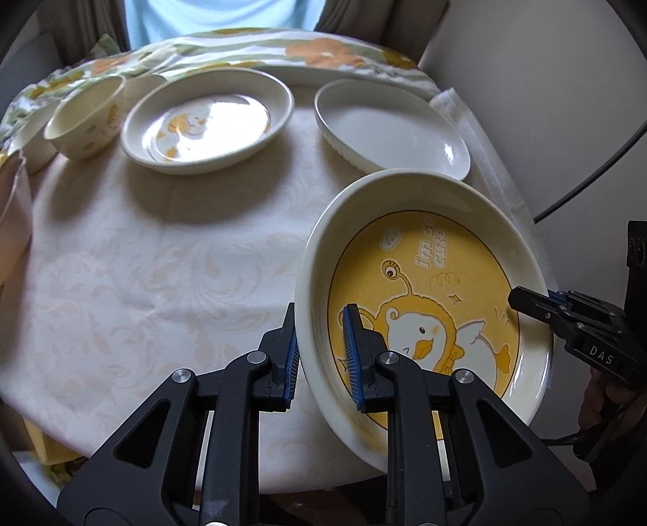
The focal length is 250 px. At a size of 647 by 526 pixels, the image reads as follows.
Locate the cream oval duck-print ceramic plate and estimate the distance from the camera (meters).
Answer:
(425, 283), 0.157 meters

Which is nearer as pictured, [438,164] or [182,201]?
[182,201]

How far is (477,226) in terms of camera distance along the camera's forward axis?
0.175 meters

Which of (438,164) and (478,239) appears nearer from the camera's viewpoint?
(478,239)

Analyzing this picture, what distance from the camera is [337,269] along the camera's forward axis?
0.472 ft

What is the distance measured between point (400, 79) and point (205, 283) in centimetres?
95.2

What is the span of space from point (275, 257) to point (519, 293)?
184mm

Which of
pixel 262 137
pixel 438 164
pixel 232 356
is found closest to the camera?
pixel 232 356

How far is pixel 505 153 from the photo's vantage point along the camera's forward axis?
63.5 centimetres

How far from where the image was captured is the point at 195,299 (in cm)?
14.9

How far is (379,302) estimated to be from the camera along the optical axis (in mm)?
144

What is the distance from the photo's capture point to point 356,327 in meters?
0.101

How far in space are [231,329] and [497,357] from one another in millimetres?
189

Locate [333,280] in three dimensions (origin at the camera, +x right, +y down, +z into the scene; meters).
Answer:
(0.006, 0.018, 0.141)

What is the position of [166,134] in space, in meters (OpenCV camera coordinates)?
(-0.166, -0.121, 0.207)

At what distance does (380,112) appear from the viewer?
0.286m

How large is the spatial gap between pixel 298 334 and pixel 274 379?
0.026m

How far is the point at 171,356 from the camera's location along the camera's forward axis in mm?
128
